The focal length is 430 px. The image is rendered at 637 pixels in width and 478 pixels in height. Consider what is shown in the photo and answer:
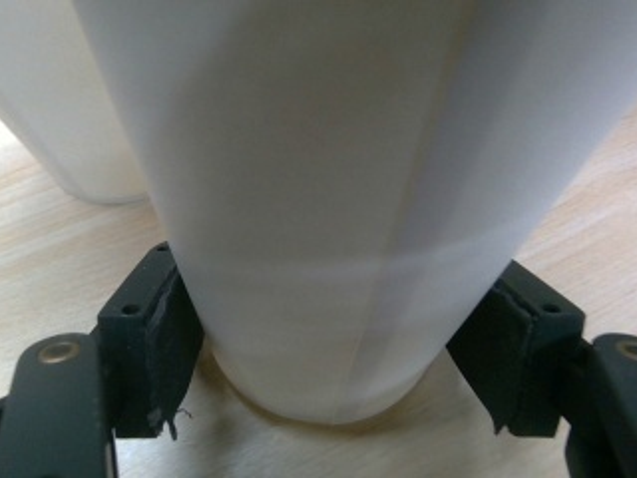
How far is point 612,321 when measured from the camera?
121 mm

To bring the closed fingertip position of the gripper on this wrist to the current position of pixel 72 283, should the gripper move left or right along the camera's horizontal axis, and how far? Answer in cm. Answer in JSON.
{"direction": "left", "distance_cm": 6.9}

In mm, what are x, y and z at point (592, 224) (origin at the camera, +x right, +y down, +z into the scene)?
(82, -5, 138)

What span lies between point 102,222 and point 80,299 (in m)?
0.027

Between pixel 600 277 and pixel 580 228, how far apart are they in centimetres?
1.7

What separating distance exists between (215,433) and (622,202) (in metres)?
0.139

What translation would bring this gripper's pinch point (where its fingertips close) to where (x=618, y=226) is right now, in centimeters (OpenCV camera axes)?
(9.1, -1.1, 2.4)

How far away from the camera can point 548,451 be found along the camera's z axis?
10.3 centimetres

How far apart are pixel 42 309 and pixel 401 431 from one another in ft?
0.323

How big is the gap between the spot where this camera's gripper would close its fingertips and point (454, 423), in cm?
4.9

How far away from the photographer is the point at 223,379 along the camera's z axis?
0.322 feet

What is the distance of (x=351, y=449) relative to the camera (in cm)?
9.8

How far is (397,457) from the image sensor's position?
0.099 metres

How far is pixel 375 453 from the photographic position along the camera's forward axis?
0.099m

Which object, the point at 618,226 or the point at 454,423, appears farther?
the point at 618,226

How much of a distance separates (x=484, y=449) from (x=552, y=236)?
6.7 cm

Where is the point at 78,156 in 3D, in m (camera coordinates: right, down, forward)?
(-0.068, -0.023, 0.116)

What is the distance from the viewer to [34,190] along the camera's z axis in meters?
0.135

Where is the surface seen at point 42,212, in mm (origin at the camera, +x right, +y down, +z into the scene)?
(-88, -9, 130)

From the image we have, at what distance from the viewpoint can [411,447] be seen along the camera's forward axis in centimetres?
10.1

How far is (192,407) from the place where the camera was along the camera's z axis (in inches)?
4.00

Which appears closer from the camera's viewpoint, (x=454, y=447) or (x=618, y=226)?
(x=454, y=447)
